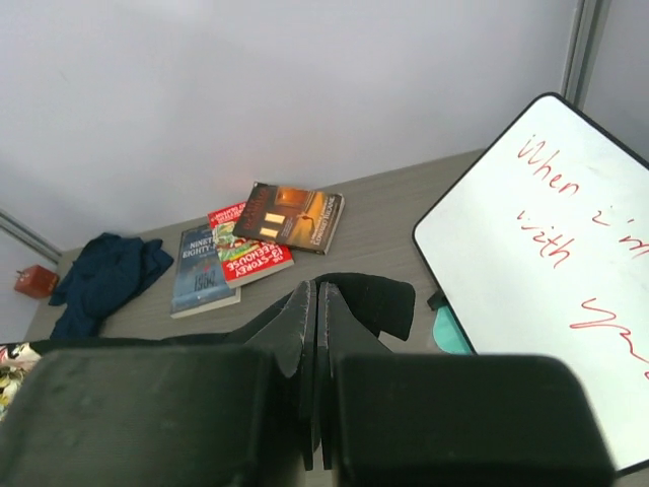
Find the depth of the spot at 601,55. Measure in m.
0.593 m
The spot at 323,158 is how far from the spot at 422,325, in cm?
37.9 cm
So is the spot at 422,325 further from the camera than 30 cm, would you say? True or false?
true
